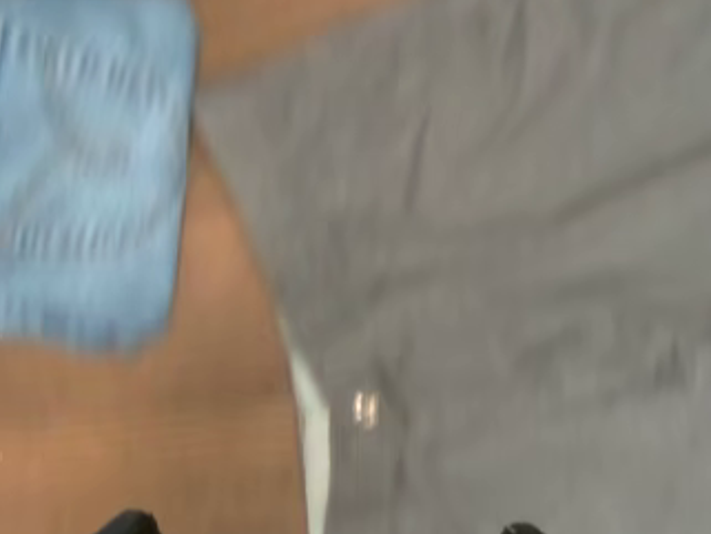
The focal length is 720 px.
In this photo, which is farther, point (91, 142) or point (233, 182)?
point (233, 182)

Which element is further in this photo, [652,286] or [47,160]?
[652,286]

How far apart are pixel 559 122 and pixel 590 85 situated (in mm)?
33

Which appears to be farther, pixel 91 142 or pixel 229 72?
pixel 229 72

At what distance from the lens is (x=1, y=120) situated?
1.389 feet

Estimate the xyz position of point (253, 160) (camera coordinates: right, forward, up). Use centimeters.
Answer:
(-6.7, 47.2, 6.9)

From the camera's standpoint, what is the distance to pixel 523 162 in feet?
1.541

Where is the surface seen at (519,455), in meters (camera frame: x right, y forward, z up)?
(0.101, 0.445, -0.117)

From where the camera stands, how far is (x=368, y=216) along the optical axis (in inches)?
18.33

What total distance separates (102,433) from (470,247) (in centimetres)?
26.2

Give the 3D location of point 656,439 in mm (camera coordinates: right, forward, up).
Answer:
(185, 445, -107)

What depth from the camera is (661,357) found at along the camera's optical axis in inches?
17.78

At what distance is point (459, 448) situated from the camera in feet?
1.461

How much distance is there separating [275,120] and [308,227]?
0.244 ft

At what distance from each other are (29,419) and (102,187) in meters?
0.160

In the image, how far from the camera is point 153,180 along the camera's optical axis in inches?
16.70

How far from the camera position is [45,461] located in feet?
1.467

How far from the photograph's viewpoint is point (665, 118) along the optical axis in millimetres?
472

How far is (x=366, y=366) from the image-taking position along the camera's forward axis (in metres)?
0.453

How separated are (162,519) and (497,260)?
0.875 feet

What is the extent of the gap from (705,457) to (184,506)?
0.324 m
